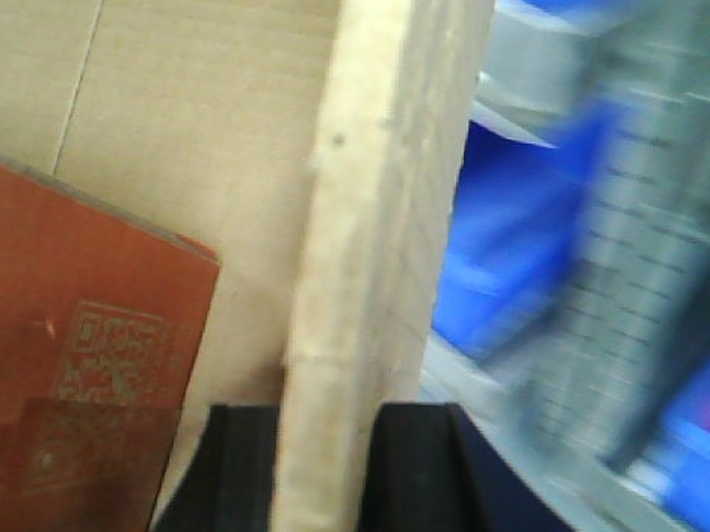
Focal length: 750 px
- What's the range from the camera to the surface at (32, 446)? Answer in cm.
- Maybe 18.8 cm.
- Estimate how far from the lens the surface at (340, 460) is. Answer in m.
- 0.080 m.
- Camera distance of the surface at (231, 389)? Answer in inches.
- Close to 10.4 in.
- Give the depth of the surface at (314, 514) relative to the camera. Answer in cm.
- It's 7.9 cm away.
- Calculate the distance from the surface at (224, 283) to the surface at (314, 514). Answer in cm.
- About 19.3 cm apart.
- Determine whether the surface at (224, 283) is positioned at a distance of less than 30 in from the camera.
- yep
